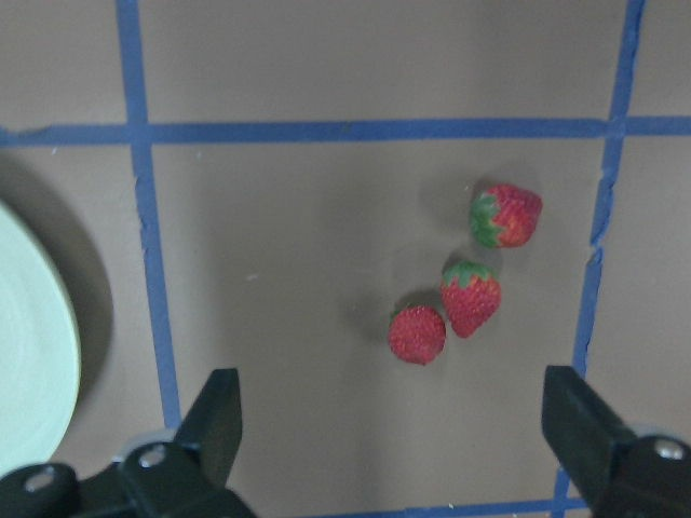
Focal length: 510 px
Query: Sideways adjustment for the strawberry at (504, 213)?
Result: right 6 centimetres
Query: State whether the plate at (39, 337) appears left or right of the gripper.
Result: left
Query: Project the fingertip-to-strawberry at (504, 213) vector onto the approach axis: how long is it?
Result: about 9 centimetres
Query: how far in front of the tool tip is the plate, along the approach
Result: about 9 centimetres
Query: In this wrist-cam shot, should you move up or down to point straight at the strawberry at (504, 213)?
Result: up
